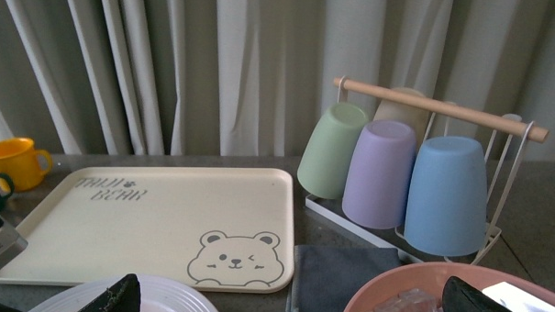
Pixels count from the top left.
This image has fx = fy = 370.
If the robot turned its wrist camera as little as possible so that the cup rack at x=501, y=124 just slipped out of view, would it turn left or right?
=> left
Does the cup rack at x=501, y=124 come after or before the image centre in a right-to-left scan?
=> before
